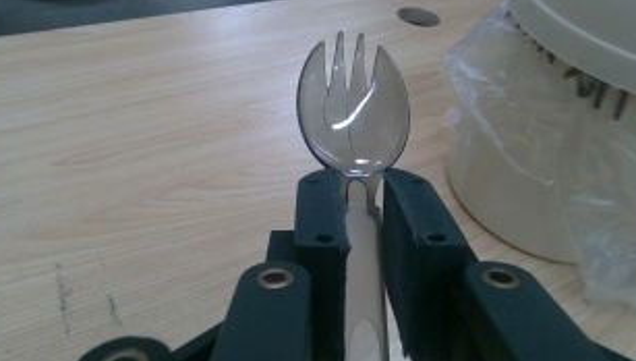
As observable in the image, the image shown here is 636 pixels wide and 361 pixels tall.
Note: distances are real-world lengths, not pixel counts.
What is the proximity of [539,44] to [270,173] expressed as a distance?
17.3 cm

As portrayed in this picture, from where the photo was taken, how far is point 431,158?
13.13 inches

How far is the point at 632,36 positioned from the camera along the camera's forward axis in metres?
0.187

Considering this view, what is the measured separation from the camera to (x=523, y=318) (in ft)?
0.202

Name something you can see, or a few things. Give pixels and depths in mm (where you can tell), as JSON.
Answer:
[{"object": "bin", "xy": [620, 59], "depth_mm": 190}, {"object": "spork", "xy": [353, 110]}]

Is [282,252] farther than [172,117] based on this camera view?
No

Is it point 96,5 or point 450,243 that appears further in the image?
point 96,5

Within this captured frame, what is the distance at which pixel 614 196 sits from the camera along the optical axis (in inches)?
8.91

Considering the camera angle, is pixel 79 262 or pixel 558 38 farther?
pixel 79 262

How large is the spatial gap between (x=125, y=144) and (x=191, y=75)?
97 millimetres

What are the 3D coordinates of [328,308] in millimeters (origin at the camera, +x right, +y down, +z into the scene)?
(2, 23, 80)

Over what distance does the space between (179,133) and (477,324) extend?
0.286 m

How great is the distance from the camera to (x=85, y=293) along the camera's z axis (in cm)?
22.3

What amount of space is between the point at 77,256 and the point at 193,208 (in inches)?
2.65

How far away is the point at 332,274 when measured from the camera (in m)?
0.079

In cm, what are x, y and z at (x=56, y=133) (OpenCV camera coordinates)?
(-17.9, -3.2, 30.4)

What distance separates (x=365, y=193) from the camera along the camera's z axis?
112 millimetres

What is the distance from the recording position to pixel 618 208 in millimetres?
230
